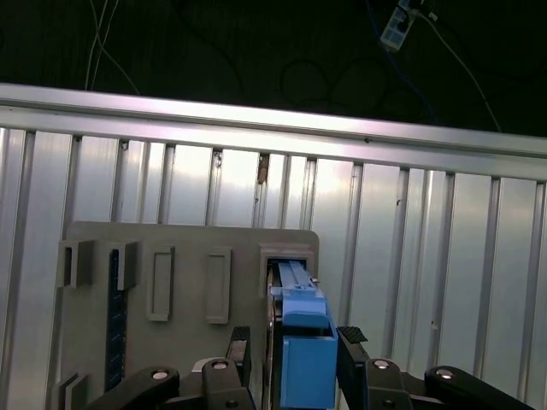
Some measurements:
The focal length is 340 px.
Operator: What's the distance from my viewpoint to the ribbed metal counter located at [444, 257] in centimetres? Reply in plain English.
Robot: The depth is 28.8 centimetres.
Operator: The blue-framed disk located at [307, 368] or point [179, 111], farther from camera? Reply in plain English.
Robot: Point [179, 111] is the more distant one.
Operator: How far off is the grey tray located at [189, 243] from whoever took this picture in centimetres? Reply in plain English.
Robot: Roughly 27.3 centimetres from the viewpoint.
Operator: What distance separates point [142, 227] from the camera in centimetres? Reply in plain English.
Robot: It's 27.4 centimetres away.
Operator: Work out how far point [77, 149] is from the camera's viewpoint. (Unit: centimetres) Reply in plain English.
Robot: Approximately 28.8 centimetres.
